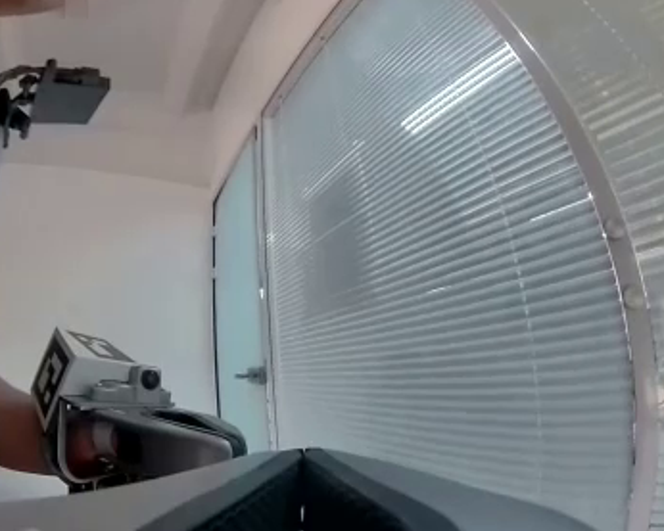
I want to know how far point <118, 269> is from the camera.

About 1691 mm.

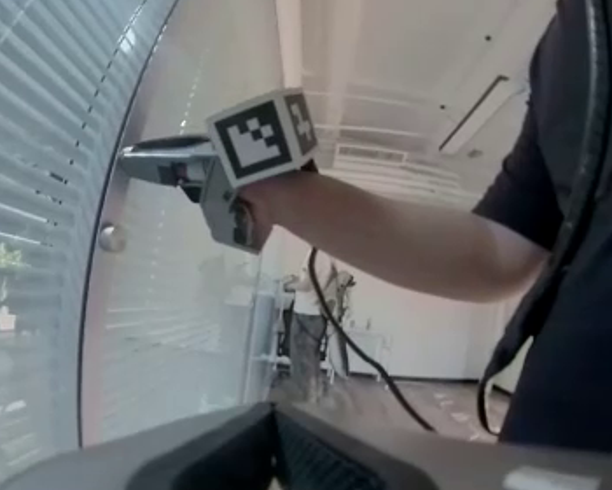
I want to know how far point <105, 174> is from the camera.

About 248 mm.

